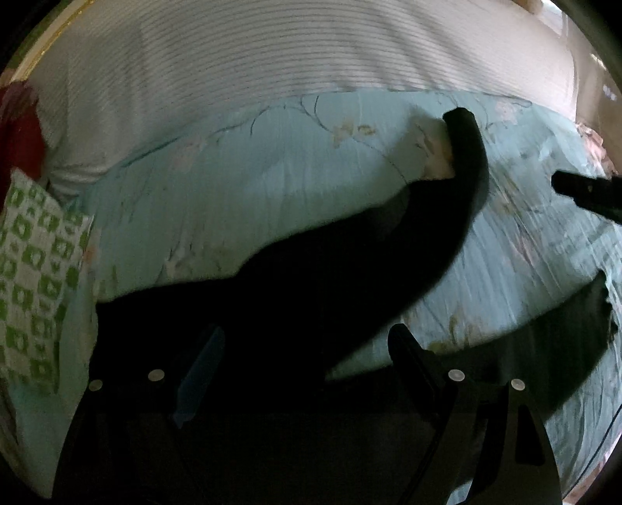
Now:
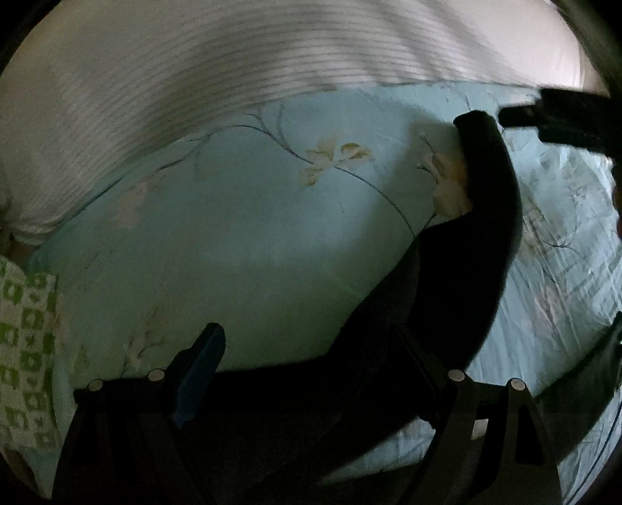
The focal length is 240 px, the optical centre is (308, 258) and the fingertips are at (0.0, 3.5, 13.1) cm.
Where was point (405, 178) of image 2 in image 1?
[403, 150]
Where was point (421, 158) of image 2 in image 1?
[416, 139]
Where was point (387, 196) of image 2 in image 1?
[390, 160]
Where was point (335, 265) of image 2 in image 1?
[348, 198]
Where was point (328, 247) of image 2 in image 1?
[345, 187]
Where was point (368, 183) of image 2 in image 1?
[376, 151]
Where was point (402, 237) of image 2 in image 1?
[399, 185]
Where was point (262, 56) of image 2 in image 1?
[305, 61]
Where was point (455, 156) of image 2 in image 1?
[442, 141]
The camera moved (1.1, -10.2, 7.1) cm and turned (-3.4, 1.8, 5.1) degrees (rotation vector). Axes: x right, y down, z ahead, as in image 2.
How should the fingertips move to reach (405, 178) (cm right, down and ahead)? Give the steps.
Match in image 1: (403, 150)
Lens distortion: too large to triangulate
Depth by eye ≈ 22.6 cm
Right of the camera ≈ 10.1 cm
Down from the camera ≈ -8.4 cm
Offset = (right, down, depth) − fingertips = (10.1, -8.4, 22.6) − (0.0, 3.5, 13.1) = (10.1, -11.9, 9.5) cm
Between the fingers? no
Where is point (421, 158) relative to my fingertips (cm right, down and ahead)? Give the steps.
Match in image 1: (416, 139)
Lens distortion: too large to triangulate
Depth by eye ≈ 23.3 cm
Right of the camera ≈ 12.9 cm
Down from the camera ≈ -11.4 cm
Offset = (right, down, depth) − fingertips = (12.9, -11.4, 23.3) − (0.0, 3.5, 13.1) = (12.9, -14.9, 10.2) cm
Between the fingers? no
